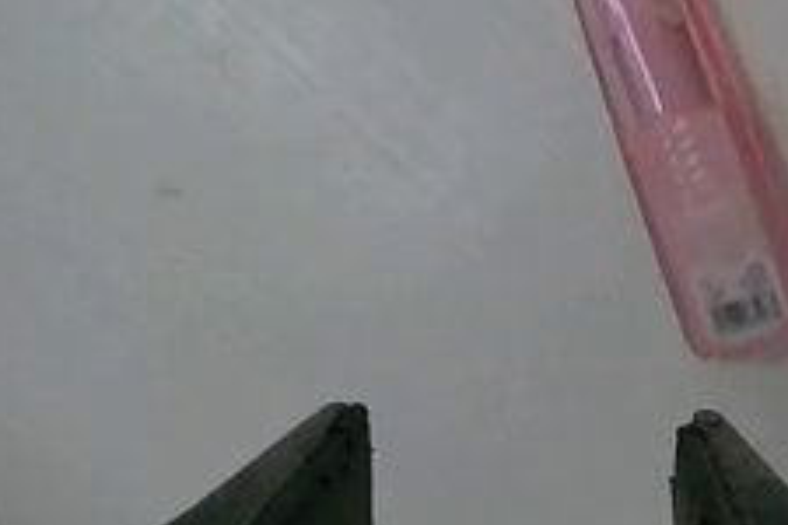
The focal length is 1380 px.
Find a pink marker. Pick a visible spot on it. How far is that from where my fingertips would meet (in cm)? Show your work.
Where the fingertips would meet: pixel (516, 439), depth ≈ 14.9 cm
Pink marker: pixel (737, 257), depth ≈ 25.4 cm
Ahead = object depth − fingertip depth = 25.4 − 14.9 = 10.5 cm
Right of the fingertips ≈ 3.7 cm
Down from the fingertips ≈ -2.0 cm
Straight-line distance = √(ahead² + right² + down²) = √(10.5² + 3.7² + (-2.0)²) = 11.3 cm
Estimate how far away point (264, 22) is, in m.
0.279
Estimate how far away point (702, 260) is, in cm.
25.5
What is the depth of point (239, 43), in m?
0.282
